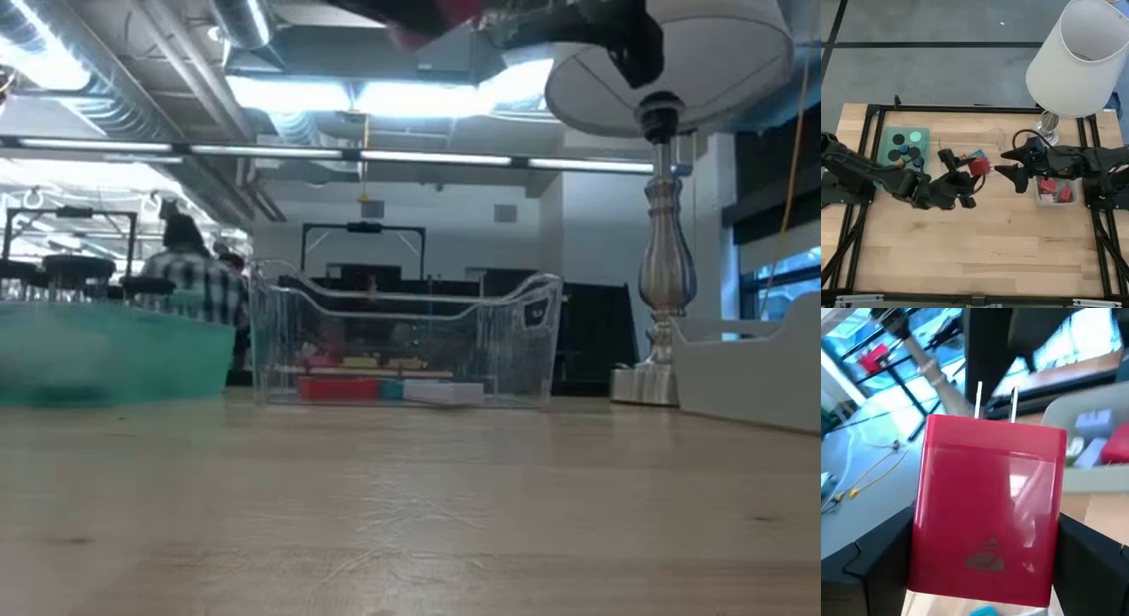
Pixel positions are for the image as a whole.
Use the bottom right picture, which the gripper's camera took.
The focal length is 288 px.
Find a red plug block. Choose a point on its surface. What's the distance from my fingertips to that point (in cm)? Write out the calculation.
Where the fingertips would meet: at (976, 520), depth ≈ 11.0 cm
Red plug block: at (987, 516), depth ≈ 8.8 cm
Ahead = object depth − fingertip depth = 8.8 − 11.0 = -2.2 cm
Right of the fingertips ≈ 0.2 cm
Down from the fingertips ≈ -0.5 cm
Straight-line distance = √(ahead² + right² + down²) = √((-2.2)² + 0.2² + (-0.5)²) = 2.3 cm
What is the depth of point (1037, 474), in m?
0.087
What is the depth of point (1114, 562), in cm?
6.5
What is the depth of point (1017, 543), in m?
0.088
